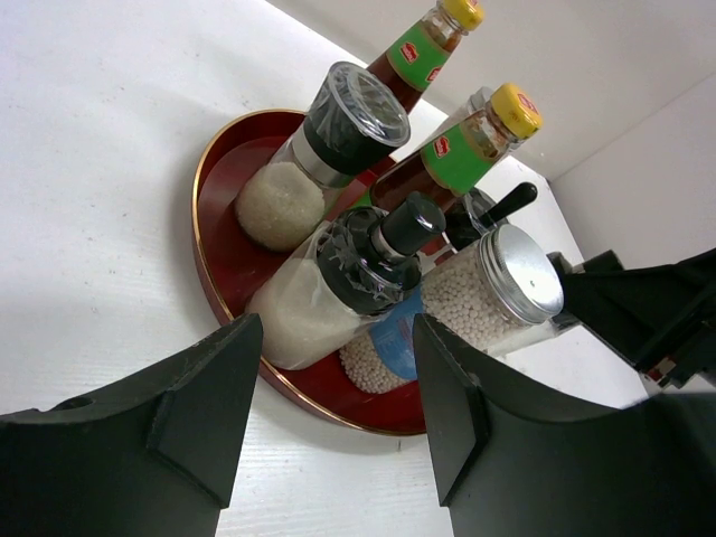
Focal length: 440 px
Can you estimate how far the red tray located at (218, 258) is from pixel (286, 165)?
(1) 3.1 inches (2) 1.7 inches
1
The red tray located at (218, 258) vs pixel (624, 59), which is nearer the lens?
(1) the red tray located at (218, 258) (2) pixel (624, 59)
1
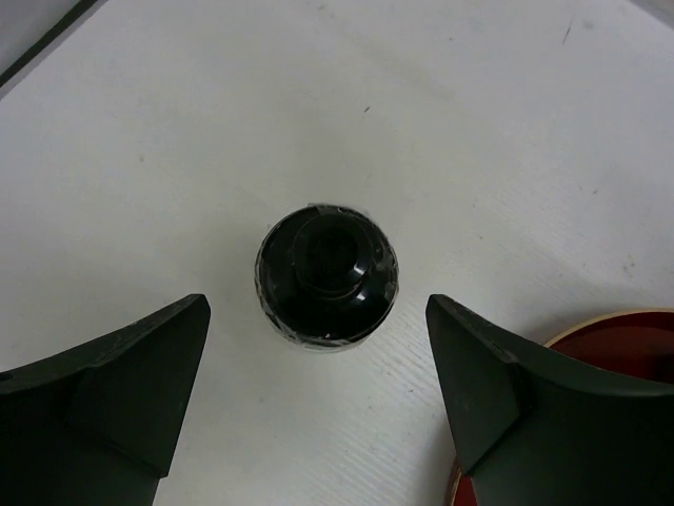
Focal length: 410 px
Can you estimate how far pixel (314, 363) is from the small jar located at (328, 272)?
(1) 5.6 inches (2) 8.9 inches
1
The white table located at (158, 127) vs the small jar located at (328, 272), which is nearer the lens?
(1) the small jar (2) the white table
1
